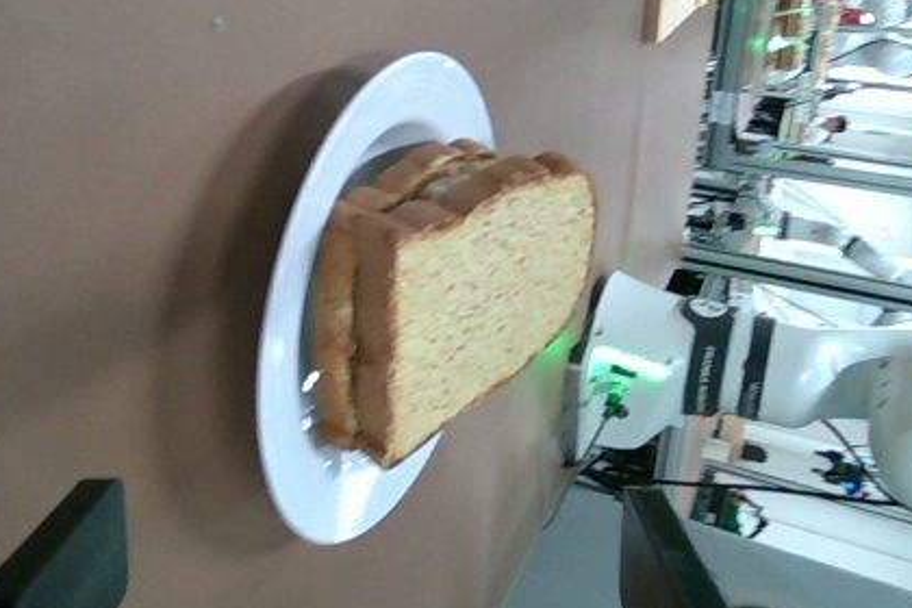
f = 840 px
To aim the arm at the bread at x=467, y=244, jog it 2.6 centimeters right and 3.6 centimeters up.
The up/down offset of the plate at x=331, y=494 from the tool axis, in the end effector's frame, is 7.2 centimeters down.
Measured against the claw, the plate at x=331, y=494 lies left.
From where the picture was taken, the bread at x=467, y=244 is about 33.7 centimeters away.
